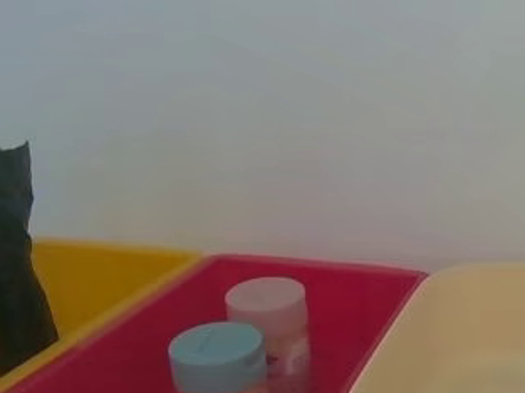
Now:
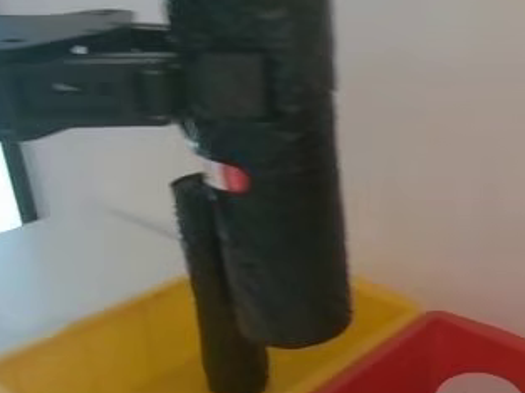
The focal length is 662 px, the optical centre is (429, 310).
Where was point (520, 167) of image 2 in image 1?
[268, 114]
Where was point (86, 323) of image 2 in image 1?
out of view
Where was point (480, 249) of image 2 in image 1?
[249, 199]
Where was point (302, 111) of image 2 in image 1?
moved
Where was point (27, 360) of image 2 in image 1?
out of view
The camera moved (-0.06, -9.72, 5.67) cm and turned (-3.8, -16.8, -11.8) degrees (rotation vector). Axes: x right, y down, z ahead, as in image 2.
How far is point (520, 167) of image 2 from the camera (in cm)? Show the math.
Same point in image 1: (268, 114)
Lens distortion: small
Corrected for the turn = (268, 114) rotated by (3.8, 16.8, 11.8) degrees = (511, 60)
Shift in y = 60 - 167 = -107 px
Pixels from centre = 60 - 310 = -250 px
Depth = (focal length * move down - pixels from centre * move ahead) / shift = (662 * (-9.72) - (-250) * 5.67) / (-107) = (-6434.64 - (-1417.5)) / (-107) = -5017.14 / (-107) = 46.9 cm
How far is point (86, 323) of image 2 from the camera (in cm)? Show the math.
Same point in image 1: out of view, so can't triangulate
Depth: about 44.0 cm
